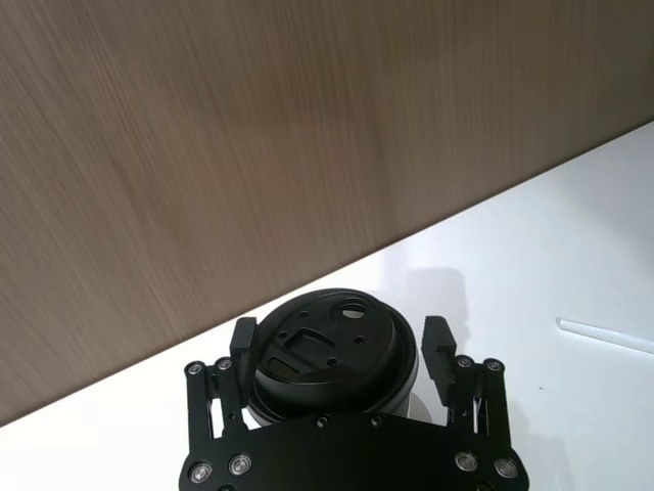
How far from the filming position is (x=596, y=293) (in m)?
0.30

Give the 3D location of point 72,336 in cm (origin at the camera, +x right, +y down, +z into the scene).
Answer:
(-21.9, 7.6, 34.4)

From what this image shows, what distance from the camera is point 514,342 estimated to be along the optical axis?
278mm

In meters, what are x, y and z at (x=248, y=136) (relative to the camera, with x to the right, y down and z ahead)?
(-0.066, -0.095, 0.345)

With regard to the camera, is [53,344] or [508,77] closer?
[53,344]

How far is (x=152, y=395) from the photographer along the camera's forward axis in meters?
0.34

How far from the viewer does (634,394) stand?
0.23 m

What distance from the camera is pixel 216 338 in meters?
0.39

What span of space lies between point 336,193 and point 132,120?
0.19 metres

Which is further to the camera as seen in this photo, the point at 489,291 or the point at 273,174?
the point at 273,174

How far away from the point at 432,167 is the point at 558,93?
0.20m

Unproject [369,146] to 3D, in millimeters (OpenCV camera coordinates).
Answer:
(43, -100, 400)

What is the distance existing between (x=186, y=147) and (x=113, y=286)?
0.14 metres

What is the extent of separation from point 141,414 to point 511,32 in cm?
51.3

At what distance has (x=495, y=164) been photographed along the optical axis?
0.49 meters

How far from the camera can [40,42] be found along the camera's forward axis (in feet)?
0.86

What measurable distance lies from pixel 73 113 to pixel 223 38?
12.3 centimetres

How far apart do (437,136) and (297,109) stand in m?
0.17

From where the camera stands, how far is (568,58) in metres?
0.47

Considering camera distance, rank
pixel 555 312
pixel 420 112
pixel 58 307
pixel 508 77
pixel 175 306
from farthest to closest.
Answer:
pixel 508 77 → pixel 420 112 → pixel 175 306 → pixel 58 307 → pixel 555 312

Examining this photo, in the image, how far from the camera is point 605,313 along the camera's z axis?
28.1 cm

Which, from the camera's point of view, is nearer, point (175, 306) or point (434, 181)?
point (175, 306)

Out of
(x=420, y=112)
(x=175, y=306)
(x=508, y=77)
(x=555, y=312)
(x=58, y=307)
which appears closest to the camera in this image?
(x=555, y=312)
